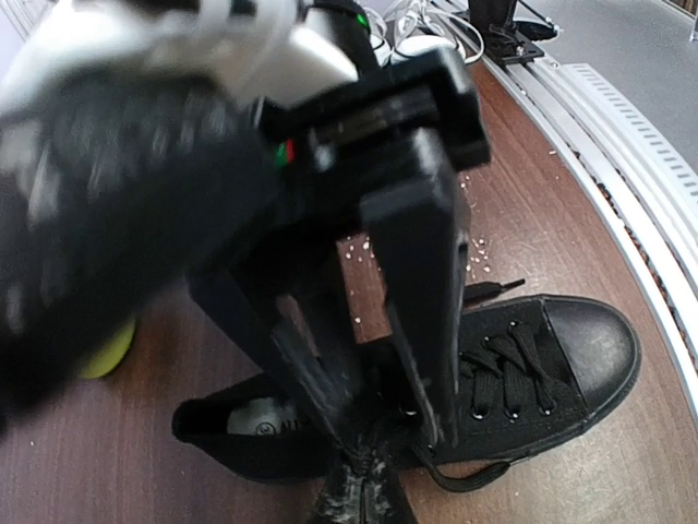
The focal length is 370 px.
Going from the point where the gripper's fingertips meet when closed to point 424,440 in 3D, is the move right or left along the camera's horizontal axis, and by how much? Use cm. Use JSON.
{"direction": "right", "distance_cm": 2.9}

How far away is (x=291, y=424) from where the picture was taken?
0.649 feet

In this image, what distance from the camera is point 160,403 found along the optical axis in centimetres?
24.7

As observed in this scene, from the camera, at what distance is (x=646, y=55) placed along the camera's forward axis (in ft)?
1.12

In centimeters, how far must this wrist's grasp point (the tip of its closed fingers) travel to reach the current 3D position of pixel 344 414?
2.9

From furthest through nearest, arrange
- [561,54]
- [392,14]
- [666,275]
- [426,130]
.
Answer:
1. [392,14]
2. [561,54]
3. [666,275]
4. [426,130]

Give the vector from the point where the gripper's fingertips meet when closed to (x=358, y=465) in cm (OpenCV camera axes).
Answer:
(-0.1, -0.7, -1.3)

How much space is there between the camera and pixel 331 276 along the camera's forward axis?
14.0 centimetres

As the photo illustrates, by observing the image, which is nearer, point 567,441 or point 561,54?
point 567,441

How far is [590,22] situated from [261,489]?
2.376ft

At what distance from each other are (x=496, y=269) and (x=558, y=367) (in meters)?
0.10

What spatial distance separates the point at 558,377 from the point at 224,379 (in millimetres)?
216

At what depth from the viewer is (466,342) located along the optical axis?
18.5 cm

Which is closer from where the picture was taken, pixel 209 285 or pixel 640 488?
pixel 209 285

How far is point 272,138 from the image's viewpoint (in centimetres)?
8.4

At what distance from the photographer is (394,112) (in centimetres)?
7.5

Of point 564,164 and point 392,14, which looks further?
point 392,14

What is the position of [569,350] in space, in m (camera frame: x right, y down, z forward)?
(0.106, 0.039, 0.161)

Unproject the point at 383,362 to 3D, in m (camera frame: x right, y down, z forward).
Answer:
(0.012, 0.043, 0.172)

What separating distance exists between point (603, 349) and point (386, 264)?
14.7cm

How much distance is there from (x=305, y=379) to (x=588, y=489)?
0.578 feet

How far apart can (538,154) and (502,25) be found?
0.24 m

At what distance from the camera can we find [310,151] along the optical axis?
0.265 feet

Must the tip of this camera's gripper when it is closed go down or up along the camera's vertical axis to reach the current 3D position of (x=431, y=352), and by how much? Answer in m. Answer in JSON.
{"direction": "up", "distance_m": 0.034}

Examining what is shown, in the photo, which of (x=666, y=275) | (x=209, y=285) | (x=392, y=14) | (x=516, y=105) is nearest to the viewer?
(x=209, y=285)

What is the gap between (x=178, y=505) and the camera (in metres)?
0.20

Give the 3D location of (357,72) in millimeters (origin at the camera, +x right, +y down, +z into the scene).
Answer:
(0, -56, 93)
